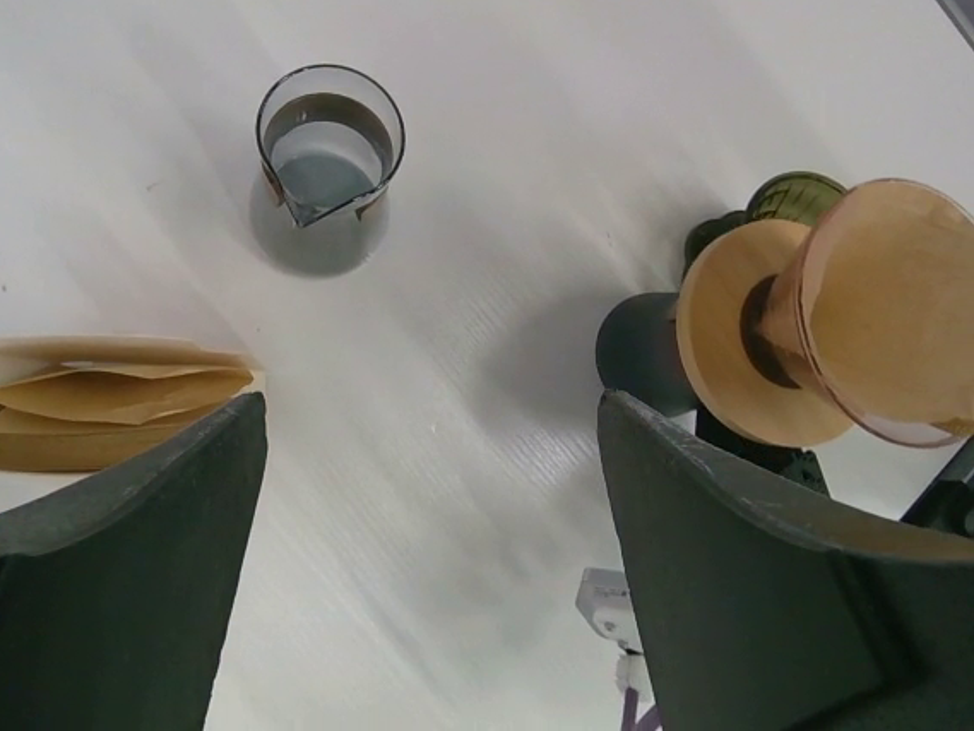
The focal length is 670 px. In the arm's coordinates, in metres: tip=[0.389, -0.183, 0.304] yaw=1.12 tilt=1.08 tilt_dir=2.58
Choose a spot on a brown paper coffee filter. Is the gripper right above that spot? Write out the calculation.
Brown paper coffee filter: at (890, 273)
Spot straight below the gripper: (344, 436)
Gap right in the picture ≈ 0.225 m
Gap up in the picture ≈ 0.067 m
Picture right, in the arm's axes = (cos(yaw), sin(yaw)) = (cos(1.12), sin(1.12)) = (0.436, 0.900)
Picture up, in the arm's axes = (-sin(yaw), cos(yaw)) = (-0.900, 0.436)
Move = gap right * picture right + gap up * picture up = 0.225 * (0.436, 0.900) + 0.067 * (-0.900, 0.436) = (0.038, 0.232) m
New position = tip + move = (0.389, -0.183) + (0.038, 0.232) = (0.427, 0.049) m
Length of the move = sqrt(0.038^2 + 0.232^2) = 0.235 m
Lined up (within 0.02 m)? 0.235 >= 0.02, so no
